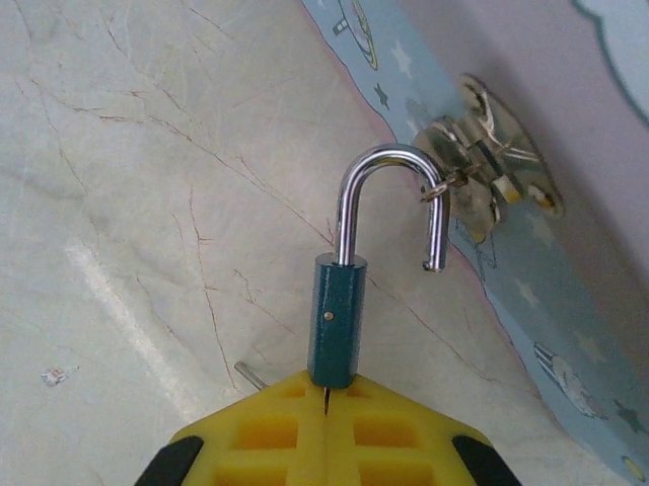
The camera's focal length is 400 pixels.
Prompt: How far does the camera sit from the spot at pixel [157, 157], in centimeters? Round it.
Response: Relative to the camera, the spot at pixel [157, 157] sits at a depth of 12 cm.

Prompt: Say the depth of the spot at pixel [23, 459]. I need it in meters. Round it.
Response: The spot at pixel [23, 459] is at a depth of 0.12 m.

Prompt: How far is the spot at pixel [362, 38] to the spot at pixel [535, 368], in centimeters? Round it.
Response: Going straight from the spot at pixel [362, 38] to the spot at pixel [535, 368] covers 10 cm.

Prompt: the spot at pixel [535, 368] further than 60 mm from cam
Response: Yes.

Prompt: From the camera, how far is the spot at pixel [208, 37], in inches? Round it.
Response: The estimated depth of the spot at pixel [208, 37] from the camera is 5 in.

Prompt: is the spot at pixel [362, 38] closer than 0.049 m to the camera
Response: No.

